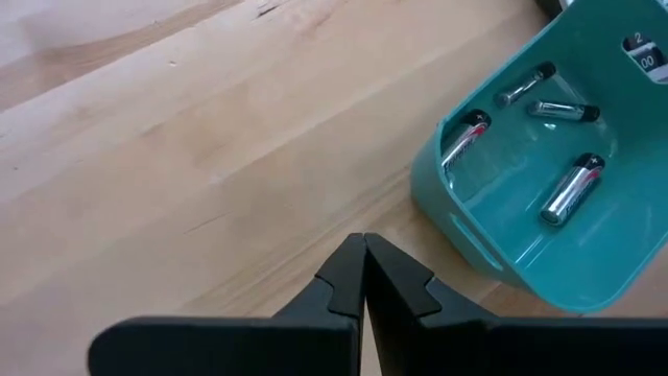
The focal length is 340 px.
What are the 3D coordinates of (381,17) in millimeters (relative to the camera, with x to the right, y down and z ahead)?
(29, -112, 217)

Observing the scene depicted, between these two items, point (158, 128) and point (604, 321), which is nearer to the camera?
point (604, 321)

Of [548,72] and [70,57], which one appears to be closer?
[70,57]

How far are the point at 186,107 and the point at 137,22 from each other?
5.8 centimetres

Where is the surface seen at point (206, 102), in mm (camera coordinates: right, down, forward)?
(-74, -50, 191)

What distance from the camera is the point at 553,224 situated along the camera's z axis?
0.663ft

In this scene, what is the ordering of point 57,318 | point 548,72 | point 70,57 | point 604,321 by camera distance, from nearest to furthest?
point 604,321
point 57,318
point 70,57
point 548,72

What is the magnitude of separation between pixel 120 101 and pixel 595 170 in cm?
28.1

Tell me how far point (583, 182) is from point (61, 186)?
0.295 metres

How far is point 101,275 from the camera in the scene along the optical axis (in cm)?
17.0

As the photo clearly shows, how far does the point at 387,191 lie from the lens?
7.82 inches

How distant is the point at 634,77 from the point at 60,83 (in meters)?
0.323

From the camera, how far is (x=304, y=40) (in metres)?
0.206

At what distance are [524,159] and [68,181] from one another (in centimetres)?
26.1

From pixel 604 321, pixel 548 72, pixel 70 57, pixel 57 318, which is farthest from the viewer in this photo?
pixel 548 72

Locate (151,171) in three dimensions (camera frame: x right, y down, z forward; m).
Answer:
(-0.100, -0.011, 0.181)

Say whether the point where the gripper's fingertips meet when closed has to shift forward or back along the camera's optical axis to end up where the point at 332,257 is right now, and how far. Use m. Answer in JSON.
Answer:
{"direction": "back", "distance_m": 0.024}

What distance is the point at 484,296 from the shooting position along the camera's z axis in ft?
0.647

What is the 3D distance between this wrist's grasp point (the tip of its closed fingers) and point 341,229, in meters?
0.082

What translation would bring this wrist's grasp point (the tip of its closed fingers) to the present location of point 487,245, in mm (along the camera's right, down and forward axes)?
(55, 4, 35)

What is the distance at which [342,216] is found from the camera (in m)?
0.193

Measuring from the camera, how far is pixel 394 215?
7.75 inches

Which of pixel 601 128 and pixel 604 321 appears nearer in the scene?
pixel 604 321

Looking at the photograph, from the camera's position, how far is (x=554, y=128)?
0.217 meters

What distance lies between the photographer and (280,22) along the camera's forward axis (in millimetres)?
206

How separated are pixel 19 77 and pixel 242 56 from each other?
0.117 meters

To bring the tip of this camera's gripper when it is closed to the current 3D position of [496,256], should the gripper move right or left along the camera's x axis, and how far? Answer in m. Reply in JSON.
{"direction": "right", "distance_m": 0.059}
